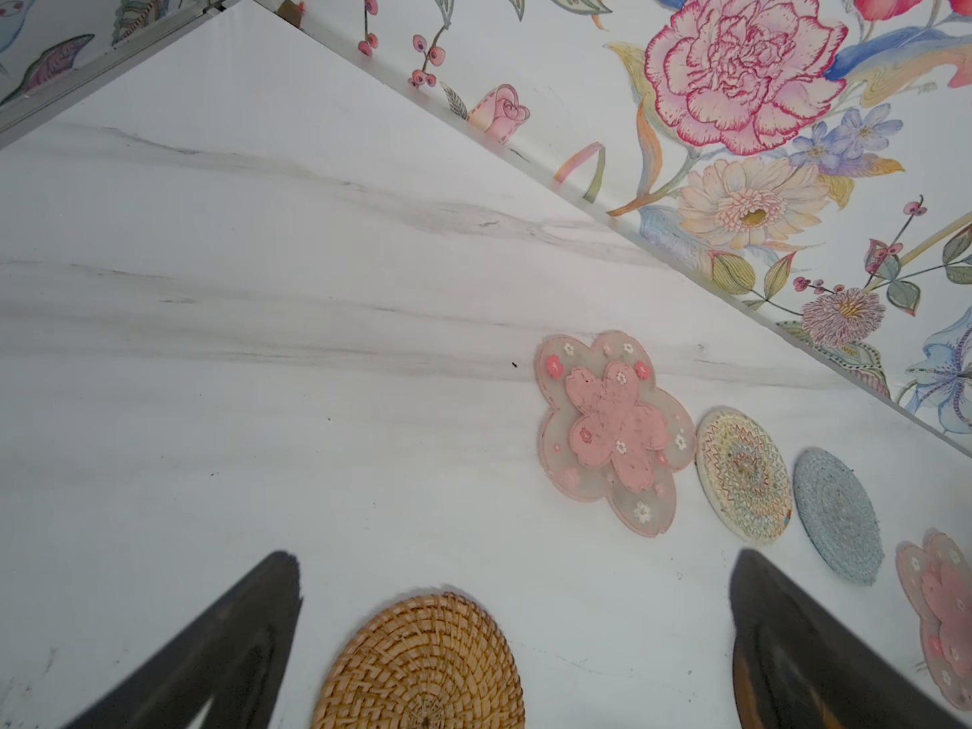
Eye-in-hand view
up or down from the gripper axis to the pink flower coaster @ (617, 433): down
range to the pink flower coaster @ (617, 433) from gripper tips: 26.9 centimetres
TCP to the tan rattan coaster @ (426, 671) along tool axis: 6.9 centimetres
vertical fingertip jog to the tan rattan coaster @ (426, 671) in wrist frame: 16.3 centimetres down
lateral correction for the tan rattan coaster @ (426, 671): 4.4 centimetres left
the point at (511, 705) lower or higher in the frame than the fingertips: lower
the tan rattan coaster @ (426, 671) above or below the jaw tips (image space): below
